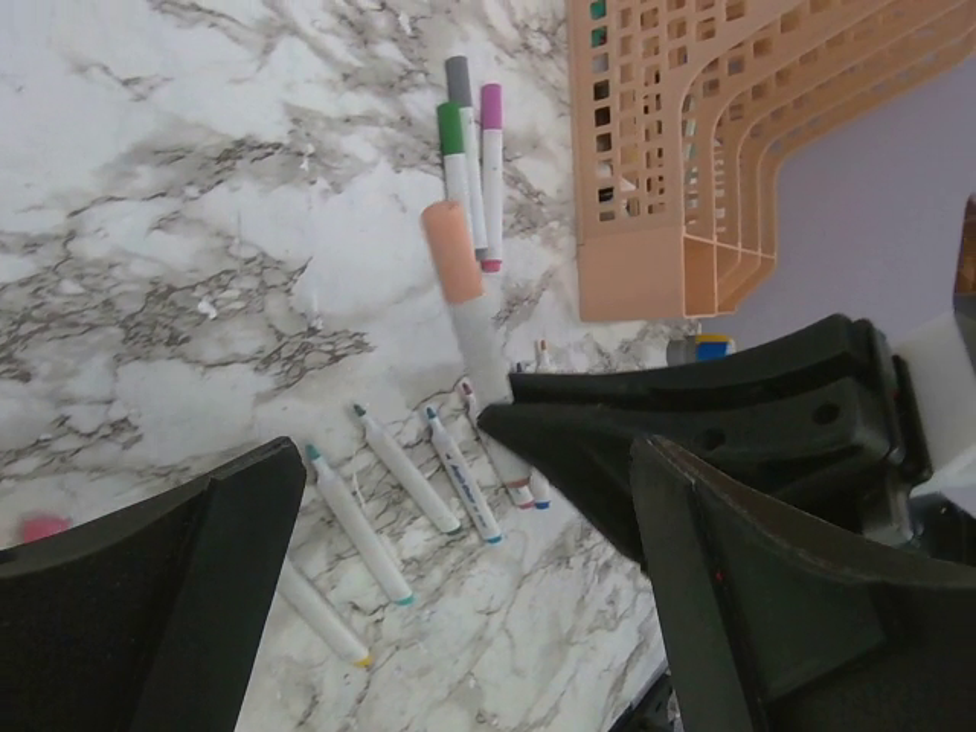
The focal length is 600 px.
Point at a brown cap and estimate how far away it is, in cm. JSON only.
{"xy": [446, 224], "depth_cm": 17.4}
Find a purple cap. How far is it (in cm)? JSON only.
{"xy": [493, 90], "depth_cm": 38.8}
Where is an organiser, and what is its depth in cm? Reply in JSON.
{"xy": [659, 217], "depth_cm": 45.3}
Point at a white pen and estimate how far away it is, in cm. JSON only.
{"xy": [330, 484], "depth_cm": 28.9}
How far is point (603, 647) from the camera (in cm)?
54.2
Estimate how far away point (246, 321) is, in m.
0.260
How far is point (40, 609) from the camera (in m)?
0.062
